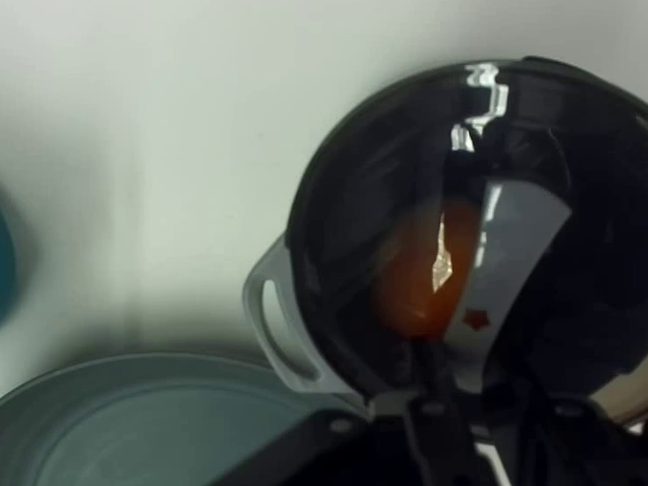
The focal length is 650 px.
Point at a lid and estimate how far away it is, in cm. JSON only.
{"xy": [509, 214], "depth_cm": 15.9}
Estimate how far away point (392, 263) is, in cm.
17.0
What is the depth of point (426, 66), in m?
0.24
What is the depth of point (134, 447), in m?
0.31
